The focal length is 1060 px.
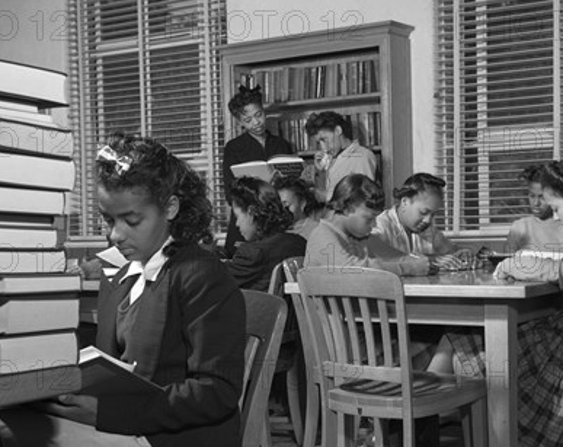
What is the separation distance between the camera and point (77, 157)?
857 cm

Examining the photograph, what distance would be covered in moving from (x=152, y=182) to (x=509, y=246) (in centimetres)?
386

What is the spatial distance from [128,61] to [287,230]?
3182 mm

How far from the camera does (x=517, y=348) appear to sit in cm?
368

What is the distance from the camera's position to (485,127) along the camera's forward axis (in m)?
6.49

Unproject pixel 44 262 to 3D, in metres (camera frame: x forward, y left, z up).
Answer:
(1.47, 0.33, -0.05)

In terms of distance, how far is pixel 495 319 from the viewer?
3.50m

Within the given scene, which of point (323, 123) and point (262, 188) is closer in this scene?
point (262, 188)

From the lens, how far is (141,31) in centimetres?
813

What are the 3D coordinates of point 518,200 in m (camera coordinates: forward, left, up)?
(6.36, -1.42, 0.14)

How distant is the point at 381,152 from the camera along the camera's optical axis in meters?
6.56

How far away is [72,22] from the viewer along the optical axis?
8.52m

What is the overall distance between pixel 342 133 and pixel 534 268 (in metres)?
2.96

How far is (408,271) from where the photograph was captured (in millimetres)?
4276

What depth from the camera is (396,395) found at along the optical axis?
3.41m

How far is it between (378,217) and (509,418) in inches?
72.9

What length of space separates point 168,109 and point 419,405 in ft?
16.6

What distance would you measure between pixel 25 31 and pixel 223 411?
7439 millimetres

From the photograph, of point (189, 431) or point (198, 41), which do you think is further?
point (198, 41)

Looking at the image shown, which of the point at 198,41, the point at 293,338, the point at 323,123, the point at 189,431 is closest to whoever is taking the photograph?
the point at 189,431

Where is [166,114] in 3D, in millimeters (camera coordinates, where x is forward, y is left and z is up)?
(8003, 860, 817)

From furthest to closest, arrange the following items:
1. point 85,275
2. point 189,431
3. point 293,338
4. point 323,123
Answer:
point 323,123 → point 85,275 → point 293,338 → point 189,431
